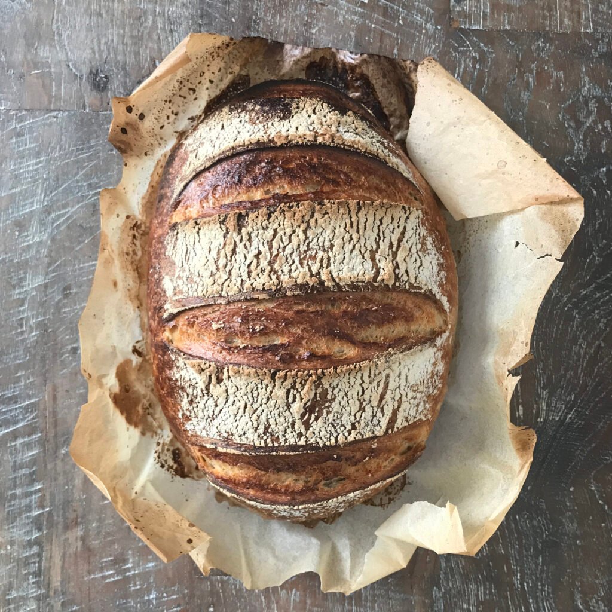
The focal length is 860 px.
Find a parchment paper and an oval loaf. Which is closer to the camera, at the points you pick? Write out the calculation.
Parchment paper: at (482, 355), depth ≈ 55.6 cm
Oval loaf: at (298, 301), depth ≈ 49.5 cm
Compare the depths: 49.5 < 55.6
Closer to the camera: oval loaf
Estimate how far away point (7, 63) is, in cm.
59.4
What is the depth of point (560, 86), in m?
0.596
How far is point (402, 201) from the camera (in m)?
0.521
